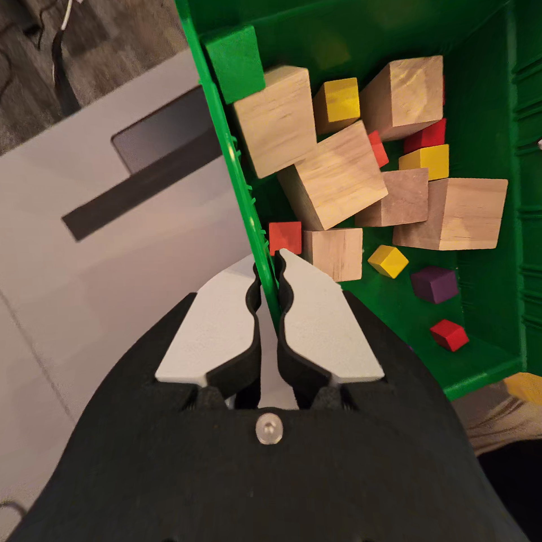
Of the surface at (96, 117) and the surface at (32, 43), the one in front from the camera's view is the surface at (96, 117).
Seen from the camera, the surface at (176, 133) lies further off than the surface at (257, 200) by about 0.189 meters.
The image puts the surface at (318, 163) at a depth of 0.141 meters.
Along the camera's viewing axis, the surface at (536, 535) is 0.297 meters out.
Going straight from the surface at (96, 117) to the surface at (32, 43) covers 1.360 meters.
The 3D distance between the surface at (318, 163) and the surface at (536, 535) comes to 0.543 meters.
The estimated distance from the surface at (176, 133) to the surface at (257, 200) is 0.292 meters.
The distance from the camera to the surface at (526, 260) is 0.172 meters.
